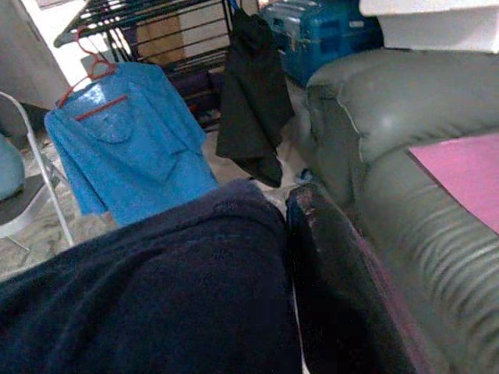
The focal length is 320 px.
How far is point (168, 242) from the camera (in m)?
0.071
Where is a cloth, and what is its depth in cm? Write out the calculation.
Position in the image: (257, 108)
Edges: (248, 172), (268, 26)
Span in the image = √((268 - 248)² + (172 - 26)²) = 147 px
Actual span ≈ 42.1 cm
Depth = focal length × actual span / span in the image = 320 × 42.1 / 147 = 91.6 cm
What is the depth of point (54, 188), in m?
1.119
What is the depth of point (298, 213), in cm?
7.5
